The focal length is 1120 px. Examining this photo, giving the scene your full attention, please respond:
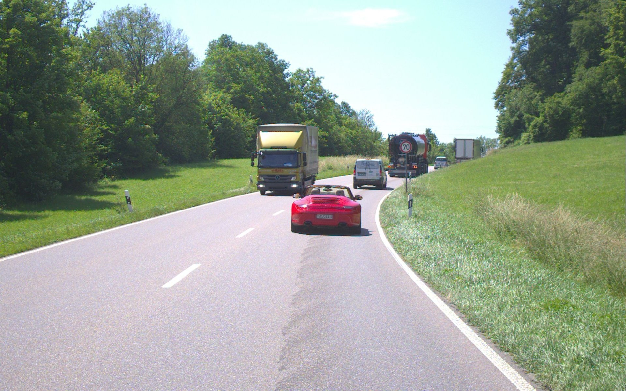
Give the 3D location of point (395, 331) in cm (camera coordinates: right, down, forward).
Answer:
(85, 140, 1128)

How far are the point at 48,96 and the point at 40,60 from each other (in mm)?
3497

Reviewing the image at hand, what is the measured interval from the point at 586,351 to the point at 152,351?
374 centimetres

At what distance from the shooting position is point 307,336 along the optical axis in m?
10.9

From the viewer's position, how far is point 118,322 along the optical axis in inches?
461

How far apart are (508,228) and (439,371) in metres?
23.9

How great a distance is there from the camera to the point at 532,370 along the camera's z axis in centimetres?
887

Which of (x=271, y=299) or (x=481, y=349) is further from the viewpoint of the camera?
(x=271, y=299)

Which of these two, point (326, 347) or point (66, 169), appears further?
point (66, 169)

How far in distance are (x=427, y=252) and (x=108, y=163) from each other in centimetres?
6062

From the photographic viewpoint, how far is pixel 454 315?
12.8 metres

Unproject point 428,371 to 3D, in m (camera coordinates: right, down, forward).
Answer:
(0.95, 1.44, 9.01)

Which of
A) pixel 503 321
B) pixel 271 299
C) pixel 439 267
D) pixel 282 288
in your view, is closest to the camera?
pixel 503 321

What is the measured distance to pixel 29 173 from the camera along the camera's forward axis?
69.8 m

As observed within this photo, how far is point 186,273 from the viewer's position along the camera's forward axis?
17576mm

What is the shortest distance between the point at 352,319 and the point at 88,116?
6418 cm

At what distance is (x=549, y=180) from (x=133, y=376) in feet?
200

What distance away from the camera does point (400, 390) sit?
8.12 m

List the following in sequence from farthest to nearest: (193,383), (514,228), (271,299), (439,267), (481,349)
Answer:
(514,228), (439,267), (271,299), (481,349), (193,383)

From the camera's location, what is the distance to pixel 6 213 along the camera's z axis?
62.3 metres

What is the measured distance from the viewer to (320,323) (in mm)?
11828

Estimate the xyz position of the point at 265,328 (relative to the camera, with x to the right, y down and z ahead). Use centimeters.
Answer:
(-46, 138, 1137)

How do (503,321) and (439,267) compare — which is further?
(439,267)
